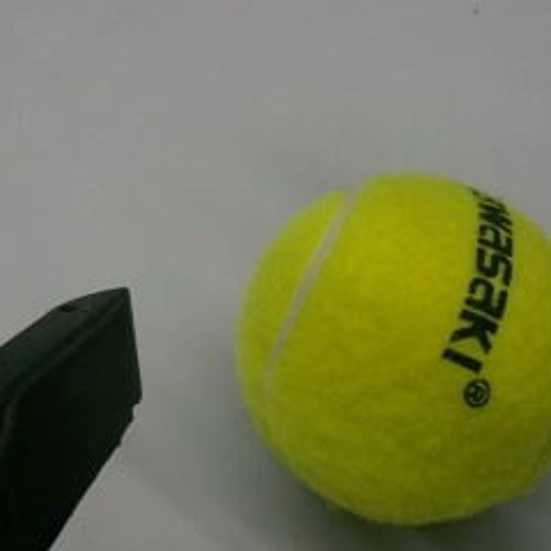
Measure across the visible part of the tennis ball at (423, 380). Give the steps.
Real size: about 5.8 cm
Edge pixels: (359, 188), (468, 515)
Size in pixels = sqrt((468 - 359)^2 + (515 - 188)^2) = 345 px
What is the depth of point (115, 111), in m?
0.178
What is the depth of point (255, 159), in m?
0.166
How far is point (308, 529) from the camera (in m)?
0.117
